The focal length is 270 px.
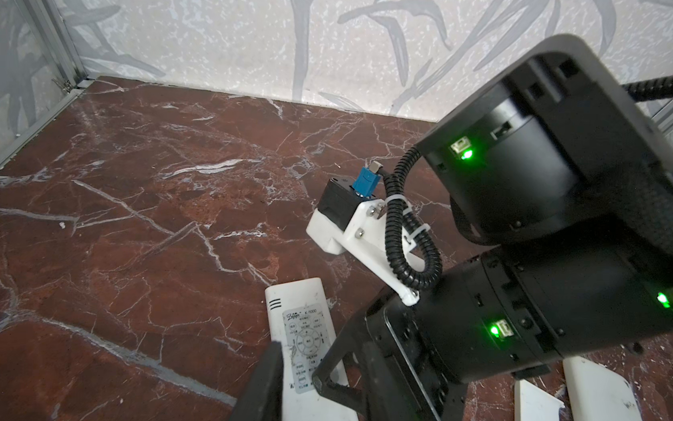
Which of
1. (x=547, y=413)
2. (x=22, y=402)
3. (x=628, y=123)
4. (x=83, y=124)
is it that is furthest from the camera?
(x=83, y=124)

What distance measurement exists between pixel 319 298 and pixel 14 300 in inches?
10.12

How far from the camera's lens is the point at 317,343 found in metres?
0.23

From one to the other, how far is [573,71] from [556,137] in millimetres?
21

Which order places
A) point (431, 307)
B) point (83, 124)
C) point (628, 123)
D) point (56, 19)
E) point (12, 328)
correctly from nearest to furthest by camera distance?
point (628, 123) → point (431, 307) → point (12, 328) → point (83, 124) → point (56, 19)

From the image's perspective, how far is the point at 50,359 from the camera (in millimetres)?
199

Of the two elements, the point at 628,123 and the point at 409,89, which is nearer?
the point at 628,123

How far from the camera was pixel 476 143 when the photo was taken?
0.11 m

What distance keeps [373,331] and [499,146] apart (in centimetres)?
10.1

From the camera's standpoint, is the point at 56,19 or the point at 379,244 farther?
the point at 56,19

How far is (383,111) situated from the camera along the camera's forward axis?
0.57 meters

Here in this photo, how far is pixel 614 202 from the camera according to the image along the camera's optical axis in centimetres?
9.9

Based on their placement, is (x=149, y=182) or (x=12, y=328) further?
(x=149, y=182)

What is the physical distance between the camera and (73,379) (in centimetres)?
19.5

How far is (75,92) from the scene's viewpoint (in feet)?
1.38

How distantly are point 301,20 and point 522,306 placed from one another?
48.7 centimetres

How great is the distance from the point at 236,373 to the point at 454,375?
0.543ft

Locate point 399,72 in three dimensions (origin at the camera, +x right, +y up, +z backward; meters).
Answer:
(0.120, 0.249, -0.520)

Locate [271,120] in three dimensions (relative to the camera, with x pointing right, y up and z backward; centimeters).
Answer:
(-11.1, 14.2, -44.7)

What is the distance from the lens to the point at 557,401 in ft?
0.84

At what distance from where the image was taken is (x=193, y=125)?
0.40 metres

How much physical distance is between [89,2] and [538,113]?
1.996 feet

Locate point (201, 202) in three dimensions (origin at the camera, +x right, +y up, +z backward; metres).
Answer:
(-0.162, 0.009, -0.316)
